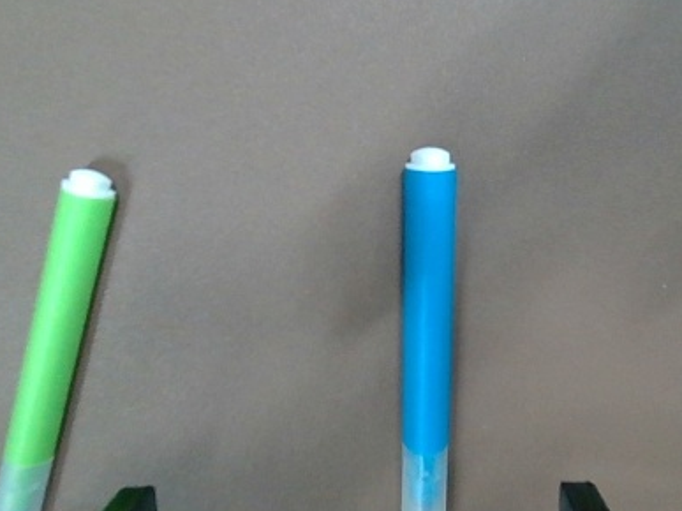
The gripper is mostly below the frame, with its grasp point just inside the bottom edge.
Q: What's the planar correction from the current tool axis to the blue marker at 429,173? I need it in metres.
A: right 0.019 m and up 0.077 m
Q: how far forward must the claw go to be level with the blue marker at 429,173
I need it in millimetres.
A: 47 mm
